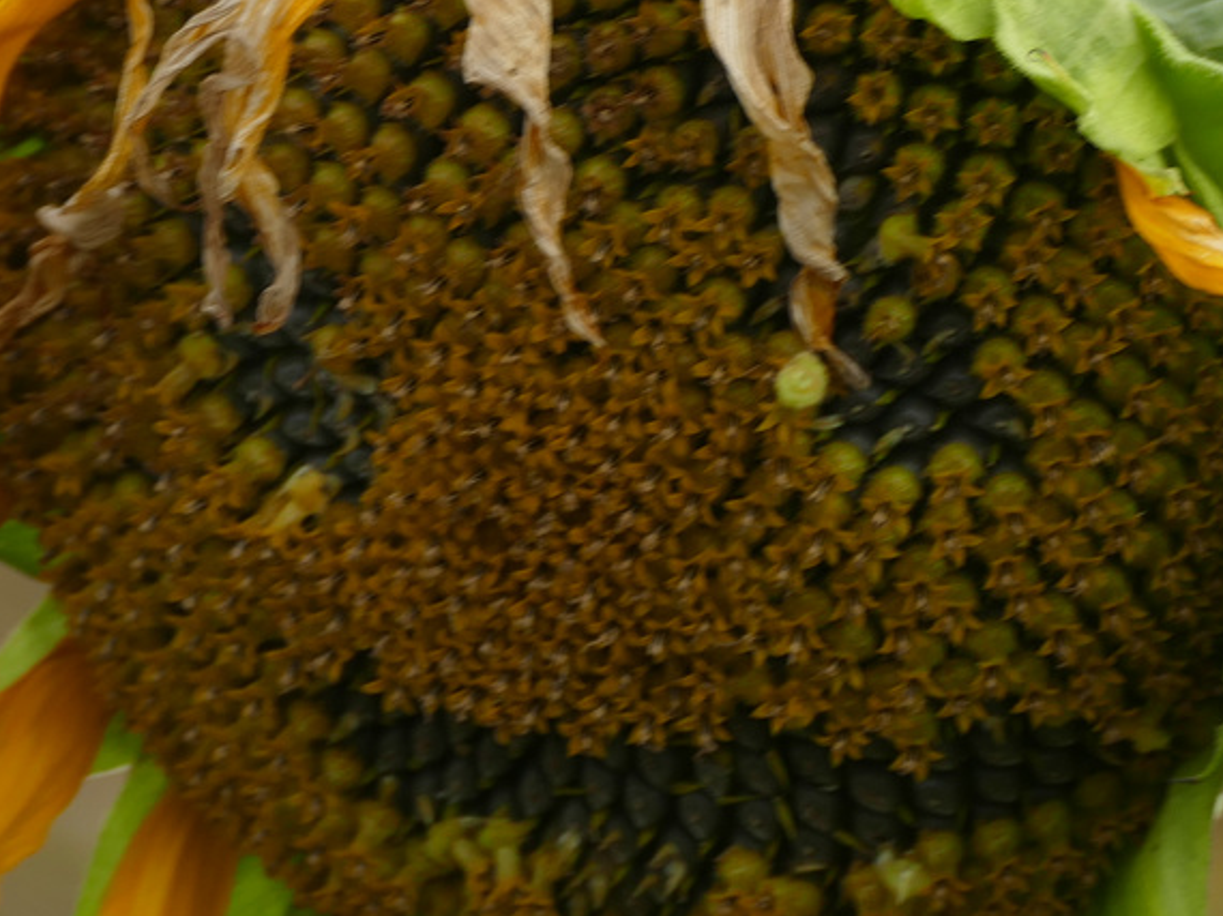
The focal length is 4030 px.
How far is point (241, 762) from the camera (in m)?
0.469
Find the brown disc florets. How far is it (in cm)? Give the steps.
Pixel: (640, 498)
Edge pixels: (5, 176), (1194, 749)
Apparent size = √((1194 - 5)² + (749 - 176)²) = 1320 px
Real size ≈ 14.5 cm
Distance from the camera = focal length · real size / apparent size = 4030 · 14.5 / 1320 = 44.3 cm
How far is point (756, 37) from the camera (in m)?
0.421
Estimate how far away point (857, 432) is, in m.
0.435
